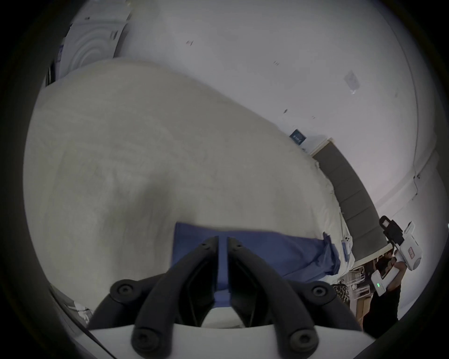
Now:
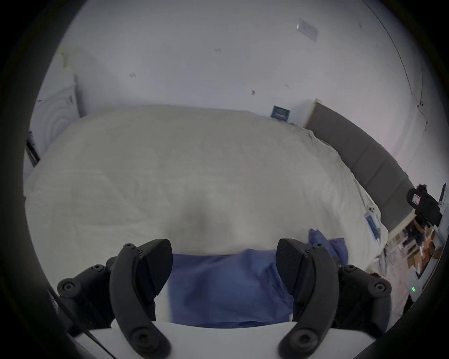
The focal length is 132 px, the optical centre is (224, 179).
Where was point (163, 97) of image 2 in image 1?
[208, 77]
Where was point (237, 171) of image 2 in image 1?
[276, 174]
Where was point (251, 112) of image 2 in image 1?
[276, 126]
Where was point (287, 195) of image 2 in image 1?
[302, 204]
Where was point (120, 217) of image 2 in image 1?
[190, 179]
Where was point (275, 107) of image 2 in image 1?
[296, 130]
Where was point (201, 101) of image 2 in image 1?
[240, 97]
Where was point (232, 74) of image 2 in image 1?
[276, 88]
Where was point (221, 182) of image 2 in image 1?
[268, 179]
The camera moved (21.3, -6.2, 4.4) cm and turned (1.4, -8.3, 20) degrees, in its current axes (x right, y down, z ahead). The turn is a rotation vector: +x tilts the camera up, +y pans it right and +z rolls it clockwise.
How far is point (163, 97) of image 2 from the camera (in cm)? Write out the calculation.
Same point in image 1: (208, 77)
Lens distortion: too large to triangulate
Estimated depth ≈ 83.7 cm
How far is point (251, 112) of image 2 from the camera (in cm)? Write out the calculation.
Same point in image 1: (276, 126)
Lens distortion: too large to triangulate
Estimated depth ≈ 101.2 cm
